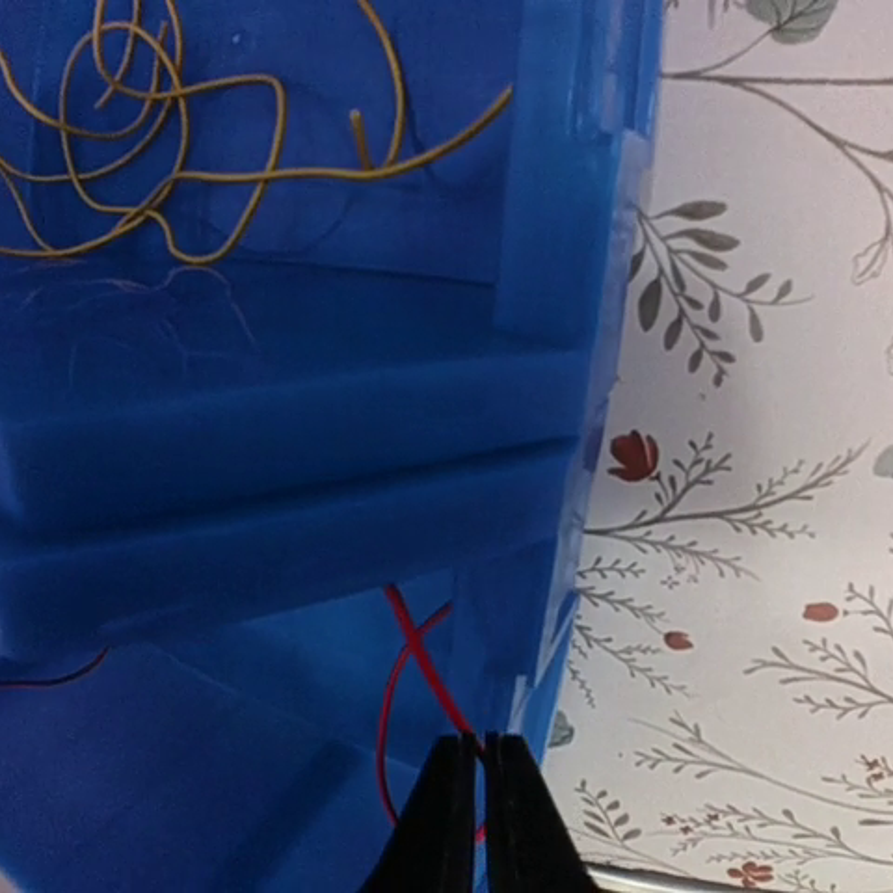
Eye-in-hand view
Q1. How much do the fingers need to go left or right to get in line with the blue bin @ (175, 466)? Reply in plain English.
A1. The lateral offset of the blue bin @ (175, 466) from the gripper fingertips is 2.7 cm to the left.

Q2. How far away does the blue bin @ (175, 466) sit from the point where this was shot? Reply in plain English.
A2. The blue bin @ (175, 466) appears at a camera distance of 5.1 cm.

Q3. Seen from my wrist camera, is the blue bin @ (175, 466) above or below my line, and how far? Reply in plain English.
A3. In the end effector's frame, the blue bin @ (175, 466)'s up/down displacement from the approach line is 6.3 cm up.

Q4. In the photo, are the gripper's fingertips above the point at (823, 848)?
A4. Yes.

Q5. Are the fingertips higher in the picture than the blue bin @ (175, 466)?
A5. No.

